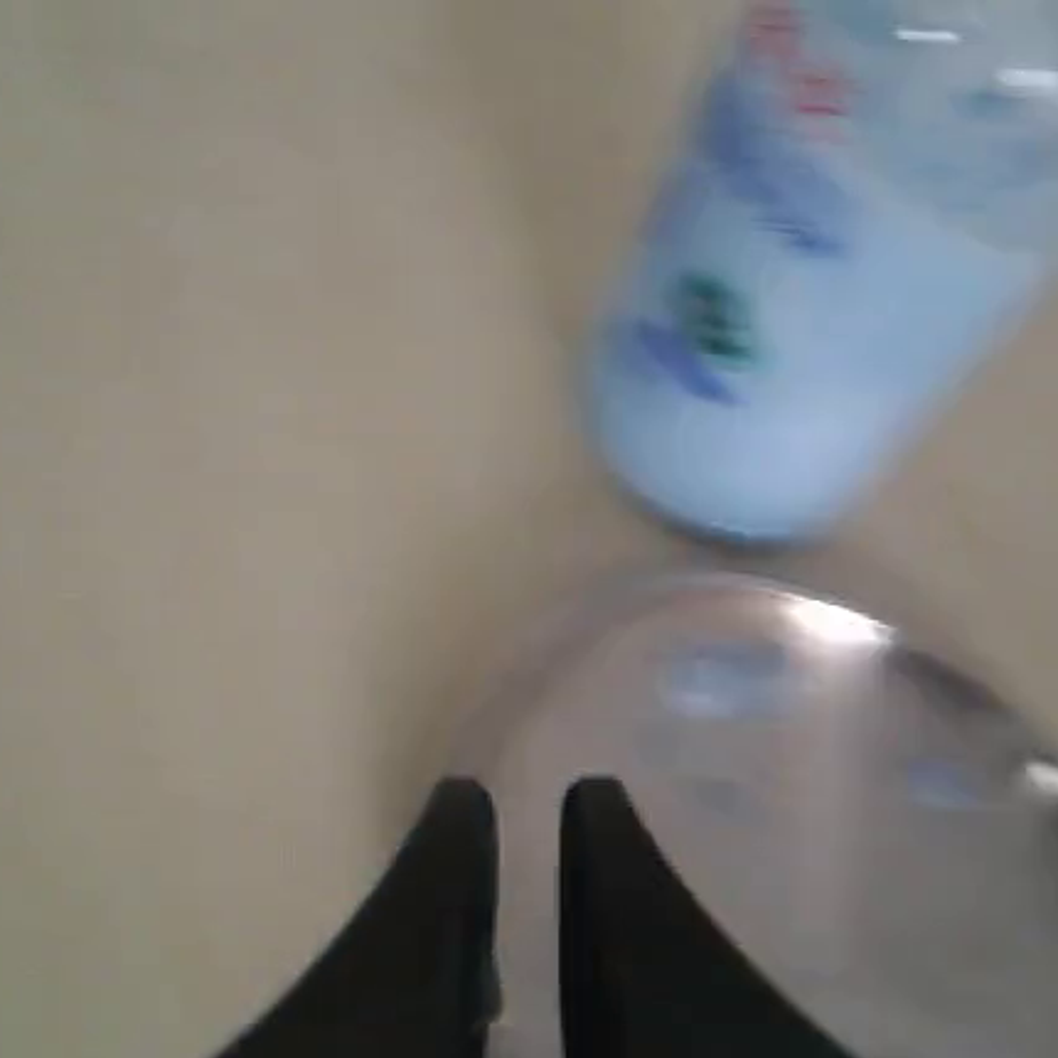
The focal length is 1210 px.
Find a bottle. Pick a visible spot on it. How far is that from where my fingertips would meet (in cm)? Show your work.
Where the fingertips would meet: pixel (544, 862), depth ≈ 12.0 cm
Bottle: pixel (894, 166), depth ≈ 24.5 cm
Forward = object depth - fingertip depth = 24.5 - 12.0 = 12.5 cm
Right of the fingertips ≈ 7.0 cm
Down from the fingertips ≈ -10.7 cm
Total distance = √(forward² + right² + down²) = √(12.5² + 7.0² + (-10.7)²) = 17.9 cm
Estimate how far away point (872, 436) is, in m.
0.309
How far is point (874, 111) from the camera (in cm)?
24.3
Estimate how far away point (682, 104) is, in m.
0.492
